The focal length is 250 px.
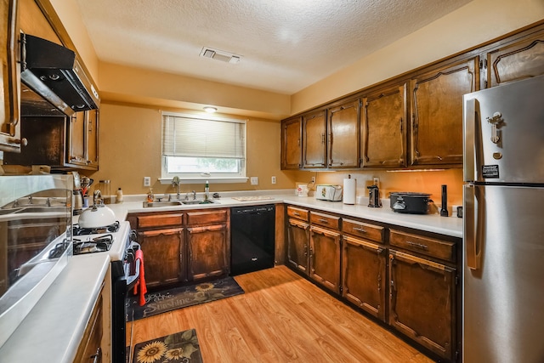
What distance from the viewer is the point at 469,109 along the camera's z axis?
1374mm

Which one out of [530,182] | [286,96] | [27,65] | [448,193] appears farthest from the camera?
[286,96]

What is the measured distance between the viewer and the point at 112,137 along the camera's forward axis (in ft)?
9.57

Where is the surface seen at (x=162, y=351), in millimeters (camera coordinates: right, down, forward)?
(-775, 1206, 1759)

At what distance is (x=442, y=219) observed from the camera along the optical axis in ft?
6.31

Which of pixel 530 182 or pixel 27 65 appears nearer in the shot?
pixel 27 65

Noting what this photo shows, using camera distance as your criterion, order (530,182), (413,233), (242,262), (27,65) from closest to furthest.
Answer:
1. (27,65)
2. (530,182)
3. (413,233)
4. (242,262)

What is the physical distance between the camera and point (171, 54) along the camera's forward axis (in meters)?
2.46

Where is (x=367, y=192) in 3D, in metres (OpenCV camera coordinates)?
(1.12, 0.13, 2.91)

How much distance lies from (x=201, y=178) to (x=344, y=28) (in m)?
2.40

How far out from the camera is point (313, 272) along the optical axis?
2.77 metres

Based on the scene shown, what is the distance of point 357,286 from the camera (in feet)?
7.30

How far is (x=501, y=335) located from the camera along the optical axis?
1268mm

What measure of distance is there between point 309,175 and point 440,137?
209 cm

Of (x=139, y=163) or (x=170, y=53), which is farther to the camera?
(x=139, y=163)

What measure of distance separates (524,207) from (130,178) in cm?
345

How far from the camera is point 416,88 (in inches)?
82.1

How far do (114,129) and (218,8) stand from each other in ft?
6.43

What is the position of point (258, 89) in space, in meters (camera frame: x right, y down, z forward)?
(-0.18, -1.28, 3.45)

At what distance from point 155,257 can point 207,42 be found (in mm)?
2171

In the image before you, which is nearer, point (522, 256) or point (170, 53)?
point (522, 256)

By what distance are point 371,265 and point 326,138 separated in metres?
1.59

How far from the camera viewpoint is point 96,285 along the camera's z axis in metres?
0.95
